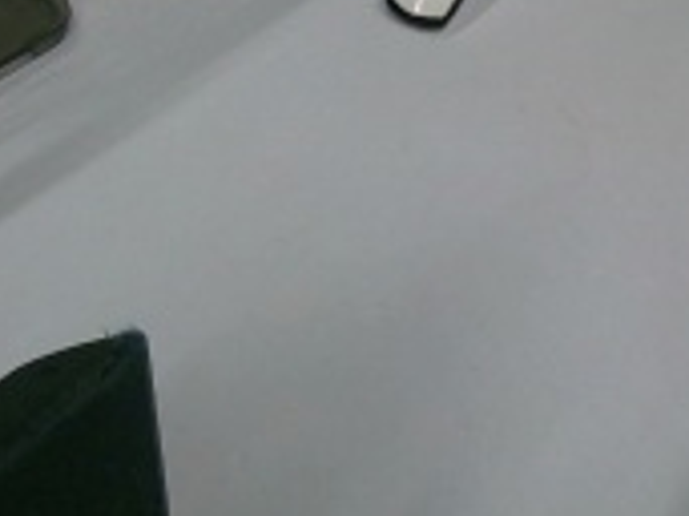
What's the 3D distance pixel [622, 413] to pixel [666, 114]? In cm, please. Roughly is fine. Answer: roughly 8cm
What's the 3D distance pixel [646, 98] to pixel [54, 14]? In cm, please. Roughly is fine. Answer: roughly 13cm
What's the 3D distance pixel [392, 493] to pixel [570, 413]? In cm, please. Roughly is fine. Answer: roughly 3cm
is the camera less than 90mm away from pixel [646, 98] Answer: No
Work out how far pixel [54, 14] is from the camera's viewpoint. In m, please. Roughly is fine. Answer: Pixel [54, 14] sits about 0.20m away.
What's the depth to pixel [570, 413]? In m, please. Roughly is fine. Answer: Depth: 0.15m.
